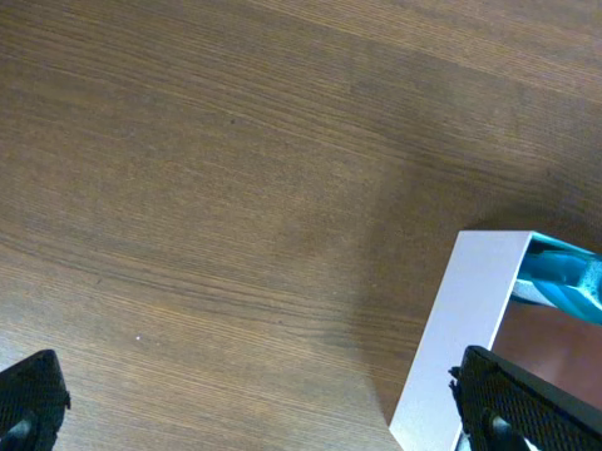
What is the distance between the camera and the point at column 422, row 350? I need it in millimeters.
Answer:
368mm.
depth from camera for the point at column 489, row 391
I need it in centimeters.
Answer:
8.6cm.
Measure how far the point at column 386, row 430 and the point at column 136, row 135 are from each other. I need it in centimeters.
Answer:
34.3cm.
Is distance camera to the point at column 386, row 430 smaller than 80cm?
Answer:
Yes.
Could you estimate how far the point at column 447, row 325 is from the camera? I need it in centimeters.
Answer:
34.2cm.
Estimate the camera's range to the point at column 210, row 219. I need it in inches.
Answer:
13.8in.
